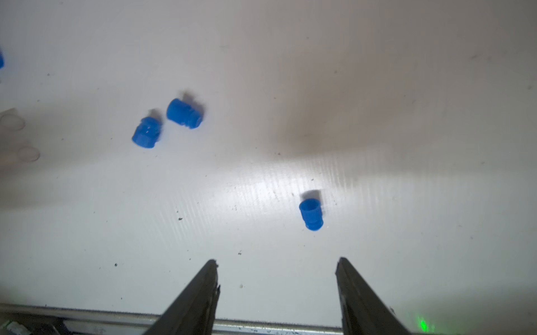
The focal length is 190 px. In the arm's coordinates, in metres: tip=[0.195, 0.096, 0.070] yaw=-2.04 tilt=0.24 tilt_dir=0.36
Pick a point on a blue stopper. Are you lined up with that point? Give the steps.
Blue stopper: pixel (310, 206)
Where the gripper would land: (288, 204)
Offset right in the image ≈ 0.017 m
Offset up in the image ≈ 0.005 m
Image right, in the arm's axes = (cos(yaw), sin(yaw)) = (cos(-2.04), sin(-2.04)) = (-0.452, -0.892)
Image up, in the arm's axes = (-sin(yaw), cos(yaw)) = (0.892, -0.452)
Move = offset right × image right + offset up × image up = 0.017 × (-0.452, -0.892) + 0.005 × (0.892, -0.452) = (-0.003, -0.017) m
New position = tip + move = (0.195, 0.096) + (-0.003, -0.017) = (0.192, 0.079) m
Length of the move = √((-0.003)² + (-0.017)²) = 0.017 m
Lined up (within 0.02 m)? 0.017 < 0.02, so yes
